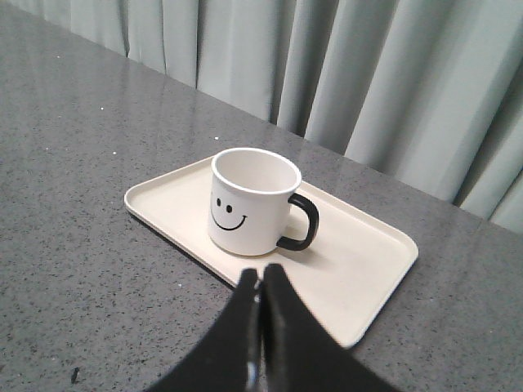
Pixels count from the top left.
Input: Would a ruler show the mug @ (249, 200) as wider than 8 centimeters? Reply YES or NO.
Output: YES
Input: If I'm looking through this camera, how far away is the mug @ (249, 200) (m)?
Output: Somewhere near 0.380 meters.
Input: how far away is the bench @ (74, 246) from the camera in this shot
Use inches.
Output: The camera is 15.8 inches from the bench @ (74, 246).
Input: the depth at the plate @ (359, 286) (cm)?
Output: That's 42.2 centimeters.
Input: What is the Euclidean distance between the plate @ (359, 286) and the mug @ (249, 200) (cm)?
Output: Roughly 15.2 centimeters in a straight line.
